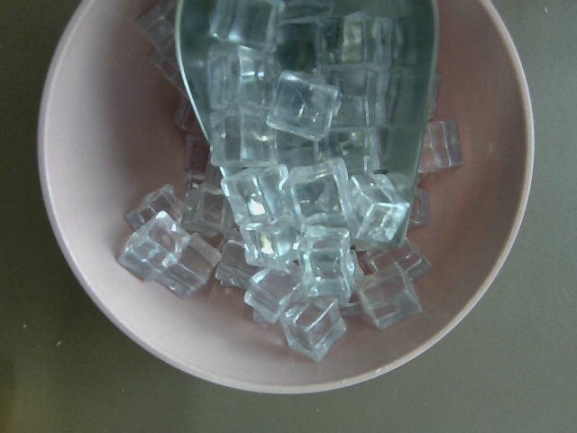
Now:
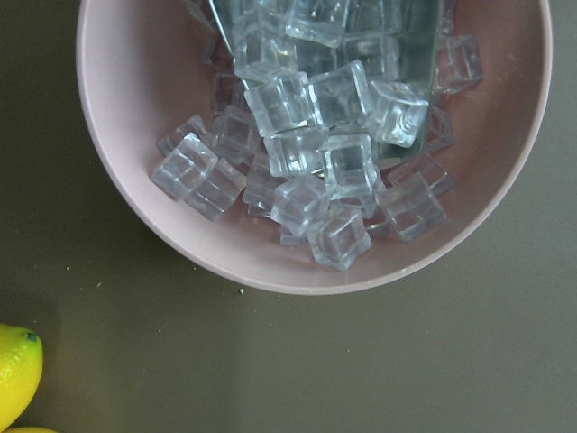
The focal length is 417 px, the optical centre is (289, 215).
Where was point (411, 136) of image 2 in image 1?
[391, 233]
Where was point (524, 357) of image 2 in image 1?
[488, 418]
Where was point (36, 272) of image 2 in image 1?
out of view
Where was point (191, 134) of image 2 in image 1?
[162, 213]
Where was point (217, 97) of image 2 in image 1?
[191, 161]
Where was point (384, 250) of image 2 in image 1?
[360, 335]
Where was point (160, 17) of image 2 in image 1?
[131, 84]
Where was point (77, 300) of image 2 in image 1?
[34, 360]
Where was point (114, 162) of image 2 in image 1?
[77, 254]
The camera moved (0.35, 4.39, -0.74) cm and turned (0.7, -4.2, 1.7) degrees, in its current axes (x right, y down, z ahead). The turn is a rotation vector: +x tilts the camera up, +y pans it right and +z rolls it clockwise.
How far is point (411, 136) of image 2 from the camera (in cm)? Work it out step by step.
In image 1: (391, 233)
Lens distortion: small
Corrected for the turn = (391, 233) rotated by (-0.7, 4.2, -1.7) degrees = (425, 235)
Disparity in y = 235 − 136 = 99 px
Pixels from centre = 235 − 215 = 20 px
Depth = (focal length × move down − pixels from centre × move ahead) / disparity = (417 × 4.39 − 20 × (-0.74)) / 99 = (1830.63 − (-14.8)) / 99 = 1845.43 / 99 = 18.6 cm
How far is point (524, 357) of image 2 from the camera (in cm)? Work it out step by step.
In image 1: (488, 418)
Lens distortion: small
Corrected for the turn = (488, 418) rotated by (-0.7, 4.2, -1.7) degrees = (535, 426)
Disparity in y = 426 − 357 = 69 px
Pixels from centre = 426 − 215 = 211 px
Depth = (focal length × move down − pixels from centre × move ahead) / disparity = (417 × 4.39 − 211 × (-0.74)) / 69 = (1830.63 − (-156.14)) / 69 = 1986.77 / 69 = 28.8 cm
